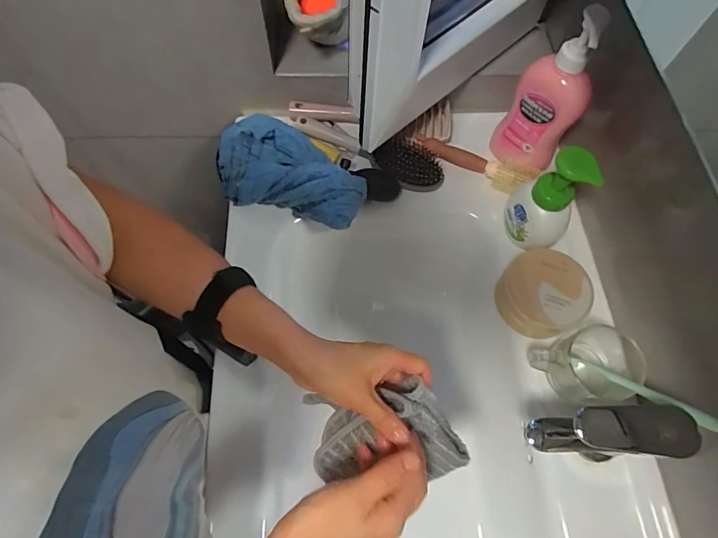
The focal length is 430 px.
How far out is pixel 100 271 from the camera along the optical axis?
1.094ft

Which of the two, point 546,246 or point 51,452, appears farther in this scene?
point 546,246

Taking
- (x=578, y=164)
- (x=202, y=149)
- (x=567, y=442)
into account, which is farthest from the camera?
(x=202, y=149)

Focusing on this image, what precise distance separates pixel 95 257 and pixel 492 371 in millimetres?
492

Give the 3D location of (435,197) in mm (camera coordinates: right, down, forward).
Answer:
(114, -106, 632)

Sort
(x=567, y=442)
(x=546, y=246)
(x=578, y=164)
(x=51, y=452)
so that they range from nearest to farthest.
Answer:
(x=51, y=452) < (x=567, y=442) < (x=578, y=164) < (x=546, y=246)

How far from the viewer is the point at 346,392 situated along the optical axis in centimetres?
34.2

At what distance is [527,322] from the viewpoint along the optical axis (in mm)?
524

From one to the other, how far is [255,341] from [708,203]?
56.1cm

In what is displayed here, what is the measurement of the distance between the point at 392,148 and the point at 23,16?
498mm

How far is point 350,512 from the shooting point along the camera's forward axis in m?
0.29

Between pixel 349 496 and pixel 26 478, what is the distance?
0.607 ft

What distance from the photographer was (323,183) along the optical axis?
56.1 cm

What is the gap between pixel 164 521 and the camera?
29.0 centimetres

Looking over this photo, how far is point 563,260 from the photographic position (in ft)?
1.77

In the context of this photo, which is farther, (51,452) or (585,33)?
(585,33)

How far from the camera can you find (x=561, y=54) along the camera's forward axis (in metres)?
0.49

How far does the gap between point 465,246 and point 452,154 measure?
0.457 feet

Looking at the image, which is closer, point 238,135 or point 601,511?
point 601,511

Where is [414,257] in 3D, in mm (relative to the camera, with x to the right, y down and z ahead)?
(84, -18, 641)

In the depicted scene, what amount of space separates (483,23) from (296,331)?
0.48 metres

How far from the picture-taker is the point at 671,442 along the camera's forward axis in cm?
35.7

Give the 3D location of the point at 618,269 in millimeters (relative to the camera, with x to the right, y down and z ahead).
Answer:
(357, 1, 586)
